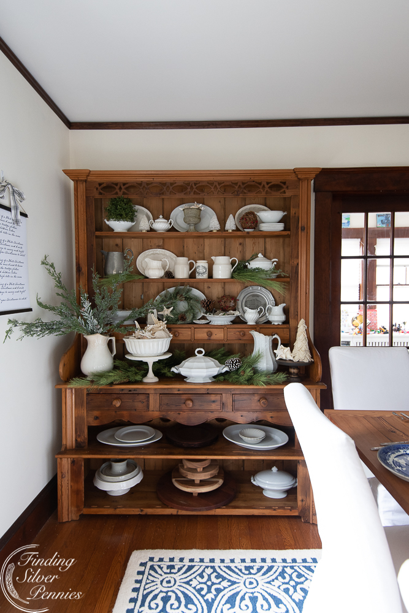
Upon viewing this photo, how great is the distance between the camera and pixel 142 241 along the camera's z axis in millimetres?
2584

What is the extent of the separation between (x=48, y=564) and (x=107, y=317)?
1.24m

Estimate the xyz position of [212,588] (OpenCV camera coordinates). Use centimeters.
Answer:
(3, 123, 164)

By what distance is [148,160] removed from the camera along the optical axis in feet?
8.49

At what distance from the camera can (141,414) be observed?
2.16 metres

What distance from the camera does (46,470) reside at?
2.19 metres

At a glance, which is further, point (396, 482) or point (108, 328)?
point (108, 328)

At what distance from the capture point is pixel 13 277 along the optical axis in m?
1.79

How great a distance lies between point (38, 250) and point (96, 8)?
1169mm

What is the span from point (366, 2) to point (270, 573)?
96.5 inches

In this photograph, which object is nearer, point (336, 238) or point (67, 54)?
point (67, 54)

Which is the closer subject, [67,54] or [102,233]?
[67,54]

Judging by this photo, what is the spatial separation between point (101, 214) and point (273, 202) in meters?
1.18

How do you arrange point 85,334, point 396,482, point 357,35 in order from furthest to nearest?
point 85,334 > point 357,35 > point 396,482

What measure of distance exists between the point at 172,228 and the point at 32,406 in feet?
4.51

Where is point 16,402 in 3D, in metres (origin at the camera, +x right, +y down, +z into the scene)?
(-0.93, 0.47, 1.86)

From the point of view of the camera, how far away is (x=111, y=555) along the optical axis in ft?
6.01

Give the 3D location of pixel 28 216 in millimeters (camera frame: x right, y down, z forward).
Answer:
(-930, -475, 1987)

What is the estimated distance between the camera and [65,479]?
2098 millimetres

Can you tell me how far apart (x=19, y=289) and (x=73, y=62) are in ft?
3.86

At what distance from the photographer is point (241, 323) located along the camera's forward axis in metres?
2.55

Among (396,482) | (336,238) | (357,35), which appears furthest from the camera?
(336,238)

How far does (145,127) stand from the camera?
2.56m
